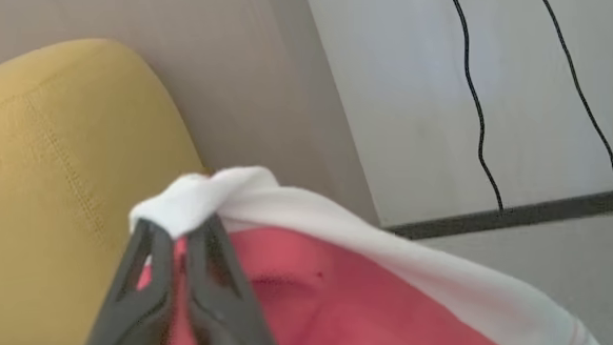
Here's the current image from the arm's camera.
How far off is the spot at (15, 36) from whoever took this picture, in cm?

Approx. 77.5 cm.

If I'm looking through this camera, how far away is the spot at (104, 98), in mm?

Approx. 600 mm.

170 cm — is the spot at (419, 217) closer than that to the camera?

Yep.

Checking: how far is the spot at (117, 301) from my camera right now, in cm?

Approx. 7.6 cm.

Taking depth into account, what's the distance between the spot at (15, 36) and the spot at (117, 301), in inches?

Approx. 34.1 in.

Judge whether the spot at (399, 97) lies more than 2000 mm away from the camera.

Nope.

